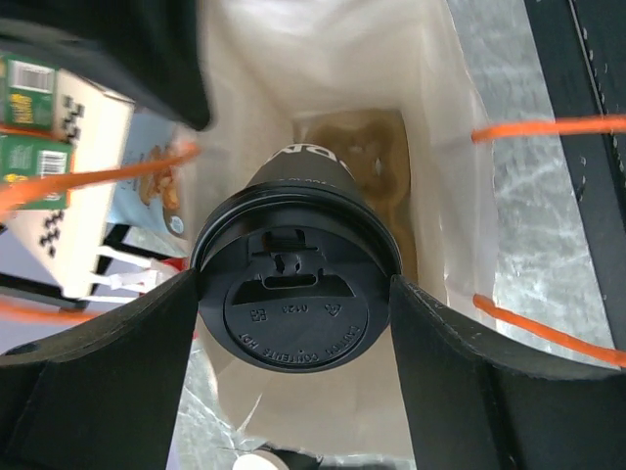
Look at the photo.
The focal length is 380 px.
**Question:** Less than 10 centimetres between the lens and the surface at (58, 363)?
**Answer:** Yes.

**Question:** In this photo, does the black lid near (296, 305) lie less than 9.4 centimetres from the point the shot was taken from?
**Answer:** No.

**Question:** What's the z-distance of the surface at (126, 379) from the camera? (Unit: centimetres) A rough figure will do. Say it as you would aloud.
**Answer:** Nine centimetres.

